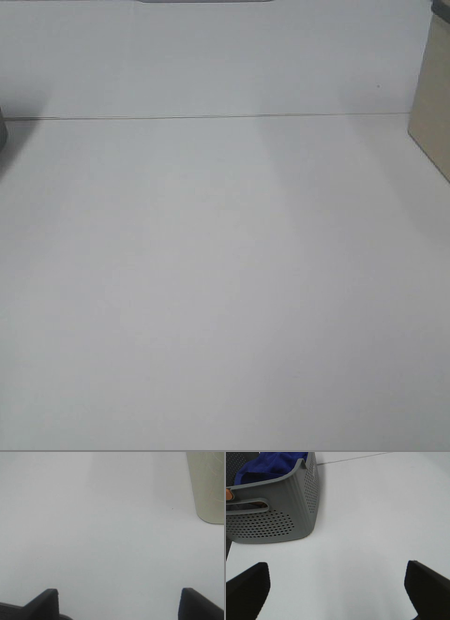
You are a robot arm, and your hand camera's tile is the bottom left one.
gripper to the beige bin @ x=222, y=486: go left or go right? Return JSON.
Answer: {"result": "right"}
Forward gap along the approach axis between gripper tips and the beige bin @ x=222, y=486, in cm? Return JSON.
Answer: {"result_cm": 25.1}
